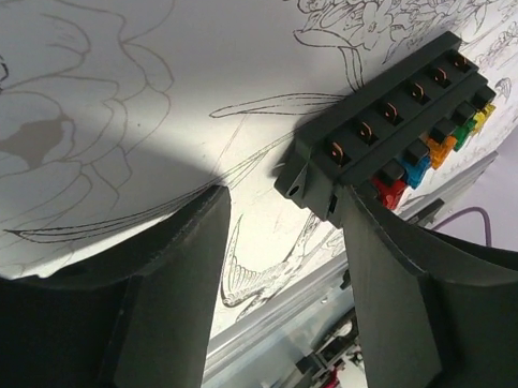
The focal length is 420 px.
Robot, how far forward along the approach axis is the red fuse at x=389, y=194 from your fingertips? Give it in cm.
0.7 cm
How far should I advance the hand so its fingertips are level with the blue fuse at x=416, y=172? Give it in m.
0.017 m
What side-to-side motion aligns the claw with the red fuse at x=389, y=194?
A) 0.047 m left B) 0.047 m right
B) 0.047 m right
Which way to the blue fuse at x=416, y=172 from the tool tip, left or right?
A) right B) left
A) right
